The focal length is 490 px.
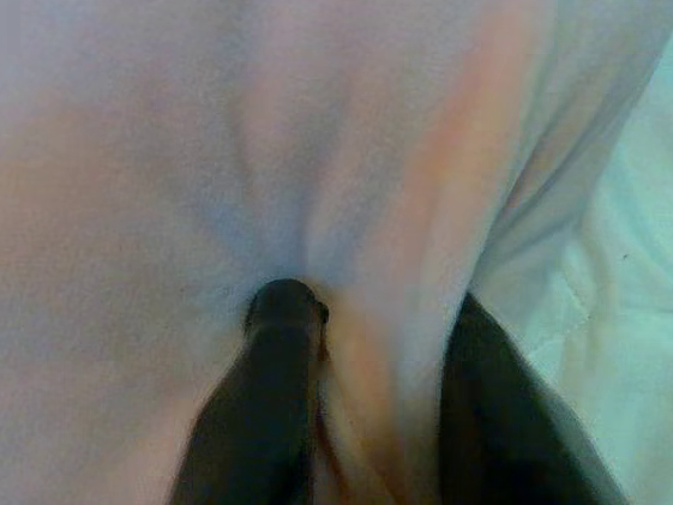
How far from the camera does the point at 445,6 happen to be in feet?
0.239

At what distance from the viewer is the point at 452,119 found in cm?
7.5

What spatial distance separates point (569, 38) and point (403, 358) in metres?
0.057

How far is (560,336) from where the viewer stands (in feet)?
0.421

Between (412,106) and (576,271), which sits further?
(576,271)

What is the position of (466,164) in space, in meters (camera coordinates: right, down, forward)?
(0.019, -0.013, 0.073)

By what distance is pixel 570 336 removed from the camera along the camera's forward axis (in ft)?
0.423

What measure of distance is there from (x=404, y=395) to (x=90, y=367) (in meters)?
0.053

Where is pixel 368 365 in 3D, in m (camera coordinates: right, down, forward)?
(0.005, 0.018, 0.079)

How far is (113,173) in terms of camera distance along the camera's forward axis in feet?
0.247

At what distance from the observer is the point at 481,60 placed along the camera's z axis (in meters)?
0.073

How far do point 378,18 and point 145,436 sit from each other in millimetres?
78

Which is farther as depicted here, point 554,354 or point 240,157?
point 554,354

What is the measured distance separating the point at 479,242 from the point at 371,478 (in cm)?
4.1

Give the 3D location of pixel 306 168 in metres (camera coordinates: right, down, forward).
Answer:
(-0.005, -0.014, 0.083)

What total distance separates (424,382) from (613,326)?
3.42 inches

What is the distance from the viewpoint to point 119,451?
0.082 meters

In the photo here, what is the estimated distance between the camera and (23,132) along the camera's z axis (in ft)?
0.233

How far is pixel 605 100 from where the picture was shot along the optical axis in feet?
0.307

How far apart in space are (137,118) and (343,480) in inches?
2.57
